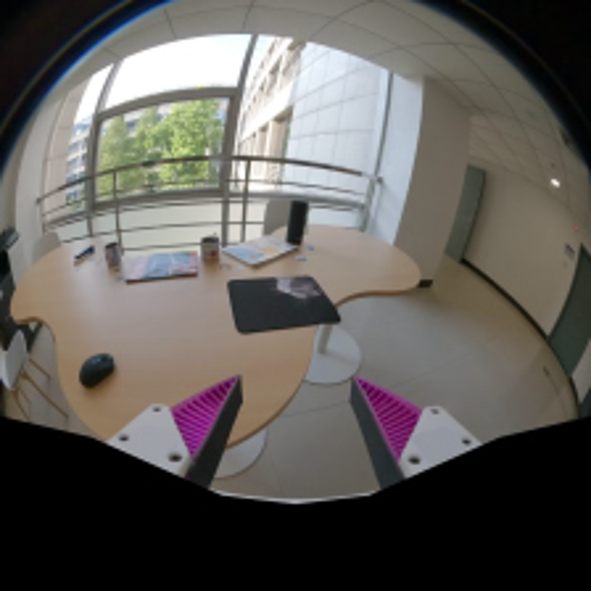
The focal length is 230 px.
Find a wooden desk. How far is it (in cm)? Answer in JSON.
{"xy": [159, 331], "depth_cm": 50.2}
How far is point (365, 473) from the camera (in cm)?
84.3
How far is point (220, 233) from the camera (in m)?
2.114
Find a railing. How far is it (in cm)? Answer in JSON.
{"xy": [186, 172], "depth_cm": 168.9}
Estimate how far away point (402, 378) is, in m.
1.409
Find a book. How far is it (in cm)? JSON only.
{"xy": [159, 265], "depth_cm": 75.3}
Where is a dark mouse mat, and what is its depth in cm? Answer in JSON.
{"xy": [280, 302], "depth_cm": 67.7}
